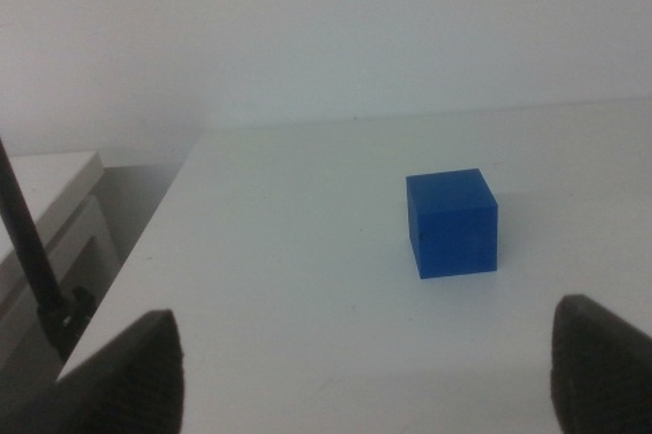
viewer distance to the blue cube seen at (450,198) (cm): 38.3
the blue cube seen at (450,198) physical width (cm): 5.4
